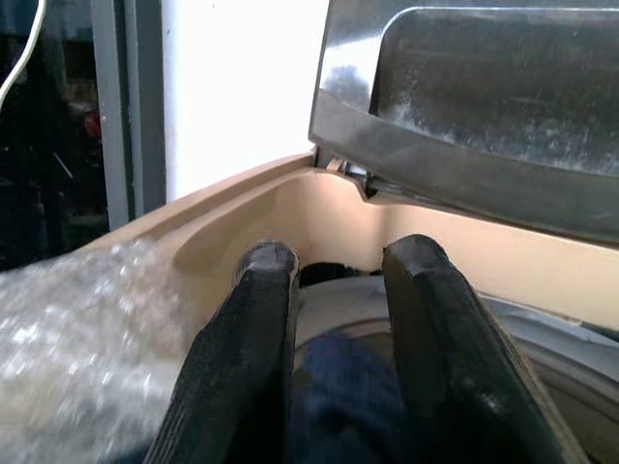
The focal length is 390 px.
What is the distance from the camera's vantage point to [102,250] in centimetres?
17.9

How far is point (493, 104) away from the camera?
0.33 metres

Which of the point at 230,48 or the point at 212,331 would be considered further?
the point at 230,48

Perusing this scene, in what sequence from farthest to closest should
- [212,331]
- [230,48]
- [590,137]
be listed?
[230,48]
[590,137]
[212,331]

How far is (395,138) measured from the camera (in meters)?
0.36

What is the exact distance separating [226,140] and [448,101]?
38.9 cm

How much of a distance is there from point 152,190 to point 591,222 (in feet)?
2.10

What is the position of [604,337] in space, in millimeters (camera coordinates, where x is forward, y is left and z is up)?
(354, -274, -105)

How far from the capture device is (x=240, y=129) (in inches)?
24.28

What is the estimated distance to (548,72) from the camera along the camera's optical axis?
309mm

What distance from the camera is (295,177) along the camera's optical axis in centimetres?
32.6

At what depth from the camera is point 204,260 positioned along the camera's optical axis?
23.2 centimetres

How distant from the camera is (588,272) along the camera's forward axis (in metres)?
0.33

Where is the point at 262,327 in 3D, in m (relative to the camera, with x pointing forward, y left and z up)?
(0.063, 0.007, -0.017)

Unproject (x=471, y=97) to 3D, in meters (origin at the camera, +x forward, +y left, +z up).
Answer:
(0.333, -0.141, 0.110)

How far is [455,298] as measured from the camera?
0.07 meters

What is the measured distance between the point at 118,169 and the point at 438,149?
54.2 cm

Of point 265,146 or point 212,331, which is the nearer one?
point 212,331

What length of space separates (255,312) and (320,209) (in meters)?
0.30

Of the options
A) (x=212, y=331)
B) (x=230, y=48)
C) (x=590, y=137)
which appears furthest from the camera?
(x=230, y=48)

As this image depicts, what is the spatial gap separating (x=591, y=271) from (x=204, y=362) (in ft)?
1.21

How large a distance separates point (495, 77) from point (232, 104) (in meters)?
0.40

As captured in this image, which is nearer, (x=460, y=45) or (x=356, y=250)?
(x=460, y=45)
